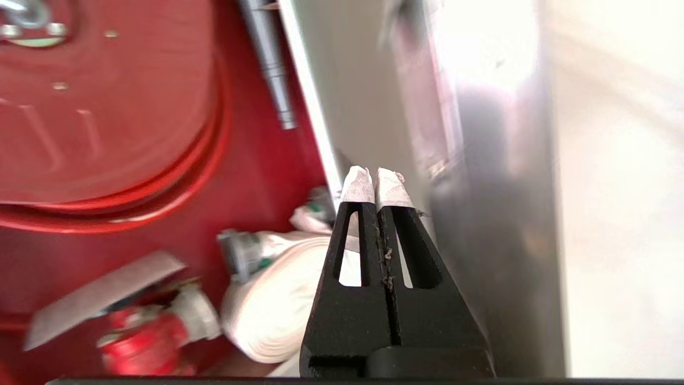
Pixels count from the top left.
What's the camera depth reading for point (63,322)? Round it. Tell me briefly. Along the camera's viewing axis, point (63,322) is 45cm out.
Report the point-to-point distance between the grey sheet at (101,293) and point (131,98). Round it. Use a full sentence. distance from the grey sheet at (101,293) to point (131,98) is roughly 29cm
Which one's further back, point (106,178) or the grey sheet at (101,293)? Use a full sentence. Of point (106,178) and the grey sheet at (101,293), the one with the larger depth is the grey sheet at (101,293).
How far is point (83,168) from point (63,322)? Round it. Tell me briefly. Point (83,168) and point (63,322) are 21cm apart.
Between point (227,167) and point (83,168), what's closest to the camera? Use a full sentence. Looking at point (227,167) and point (83,168), what sits nearer the lens is point (83,168).
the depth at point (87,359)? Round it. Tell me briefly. Point (87,359) is at a depth of 57cm.
